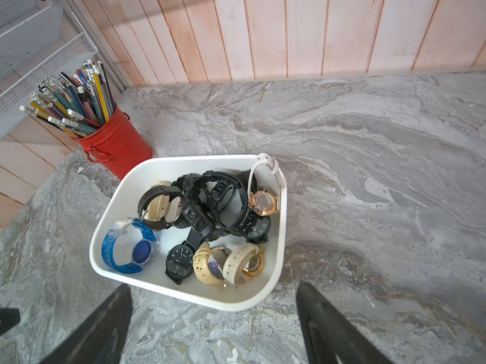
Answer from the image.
Question: Is the storage box at (146, 171) rightward of where the gripper currently is? Yes or no?
Answer: No.

Question: The black-dial watch at (255, 225) is to the right of the end effector, true? Yes or no?
Answer: Yes.

Question: Ignoring left-right and up-down, how far ahead of the fingers along the approach axis is the storage box at (146, 171)?
Answer: 9.4 inches.

Question: Advance the TCP 6.5 inches along its approach direction: would it remain short of the black-dial watch at (255, 225)? Yes or no?
Answer: No.

